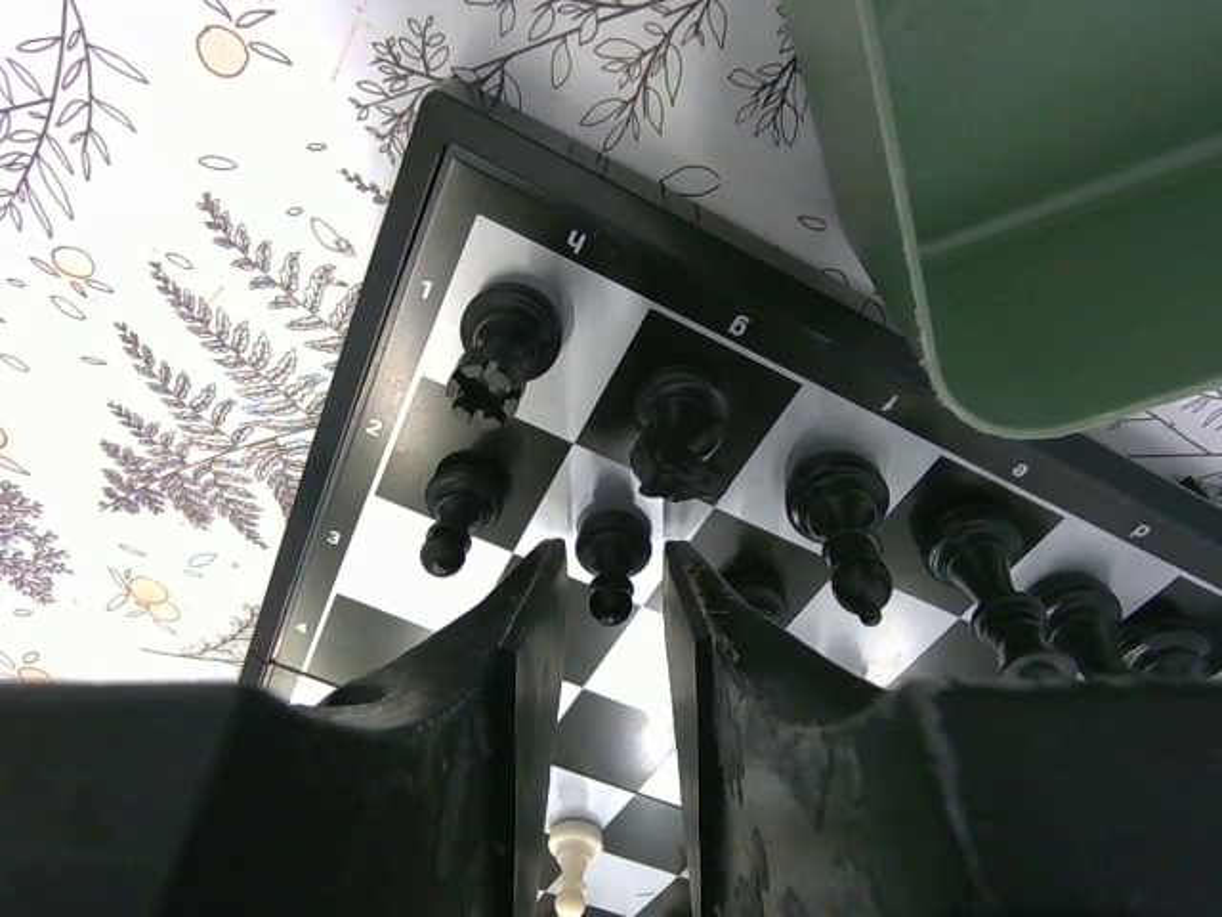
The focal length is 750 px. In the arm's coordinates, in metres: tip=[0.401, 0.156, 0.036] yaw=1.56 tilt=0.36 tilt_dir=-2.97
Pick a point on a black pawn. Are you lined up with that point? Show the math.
Black pawn: at (611, 551)
Spot straight below the gripper: (609, 564)
Offset right in the image ≈ 0.000 m
Offset up in the image ≈ 0.002 m
Image right, in the arm's axes = (cos(yaw), sin(yaw)) = (cos(1.56), sin(1.56)) = (0.011, 1.000)
Image up, in the arm's axes = (-sin(yaw), cos(yaw)) = (-1.000, 0.011)
Move = offset right · image right + offset up · image up = 0.000 · (0.011, 1.000) + 0.002 · (-1.000, 0.011) = (-0.002, 0.000) m
New position = tip + move = (0.401, 0.156) + (-0.002, 0.000) = (0.399, 0.156) m
Distance to move = √((-0.002)² + 0.000²) = 0.002 m
Lined up (within 0.02 m)? 0.002 < 0.02, so yes
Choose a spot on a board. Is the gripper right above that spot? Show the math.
Board: at (392, 352)
Spot straight below the gripper: (609, 564)
Offset right in the image ≈ -0.040 m
Offset up in the image ≈ 0.042 m
Image right, in the arm's axes = (cos(yaw), sin(yaw)) = (cos(1.56), sin(1.56)) = (0.011, 1.000)
Image up, in the arm's axes = (-sin(yaw), cos(yaw)) = (-1.000, 0.011)
Move = offset right · image right + offset up · image up = -0.040 · (0.011, 1.000) + 0.042 · (-1.000, 0.011) = (-0.042, -0.040) m
New position = tip + move = (0.401, 0.156) + (-0.042, -0.040) = (0.359, 0.116) m
Distance to move = √((-0.042)² + (-0.040)²) = 0.058 m
Lined up (within 0.02 m)? 0.058 ≥ 0.02, so no
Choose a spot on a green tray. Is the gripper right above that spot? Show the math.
Green tray: at (1032, 191)
Spot straight below the gripper: (609, 564)
Offset right in the image ≈ 0.073 m
Offset up in the image ≈ 0.068 m
Image right, in the arm's axes = (cos(yaw), sin(yaw)) = (cos(1.56), sin(1.56)) = (0.011, 1.000)
Image up, in the arm's axes = (-sin(yaw), cos(yaw)) = (-1.000, 0.011)
Move = offset right · image right + offset up · image up = 0.073 · (0.011, 1.000) + 0.068 · (-1.000, 0.011) = (-0.067, 0.074) m
New position = tip + move = (0.401, 0.156) + (-0.067, 0.074) = (0.334, 0.230) m
Distance to move = √((-0.067)² + 0.074²) = 0.100 m
Lined up (within 0.02 m)? 0.100 ≥ 0.02, so no
